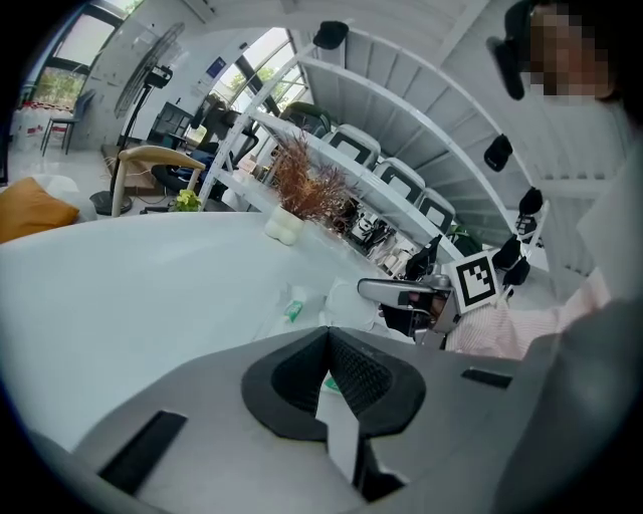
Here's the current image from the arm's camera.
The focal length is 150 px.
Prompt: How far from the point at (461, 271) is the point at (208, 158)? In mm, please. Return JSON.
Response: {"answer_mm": 1500}

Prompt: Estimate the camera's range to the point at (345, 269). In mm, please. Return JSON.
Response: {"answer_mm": 551}

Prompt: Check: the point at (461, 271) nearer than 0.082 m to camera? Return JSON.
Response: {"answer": false}

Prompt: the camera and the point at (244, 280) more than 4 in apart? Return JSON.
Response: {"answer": true}

